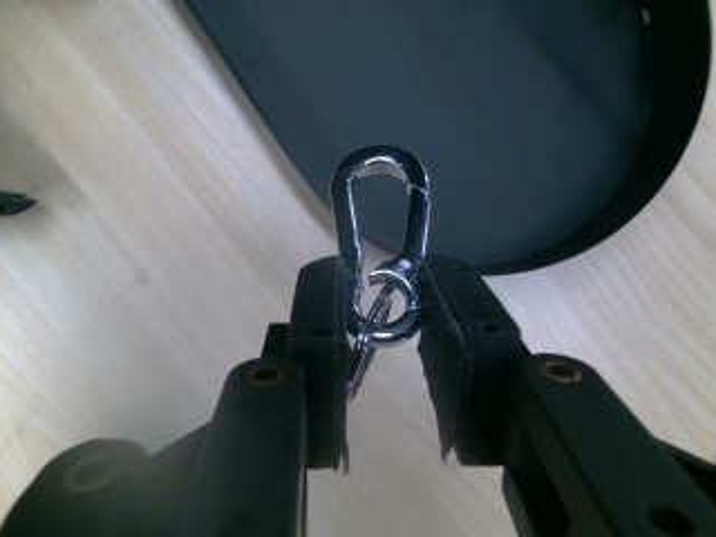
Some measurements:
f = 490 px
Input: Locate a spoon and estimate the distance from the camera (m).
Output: No spoon in this image.
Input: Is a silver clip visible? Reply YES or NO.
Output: YES.
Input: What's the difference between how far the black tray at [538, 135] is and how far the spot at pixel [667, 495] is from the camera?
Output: 0.150 m.
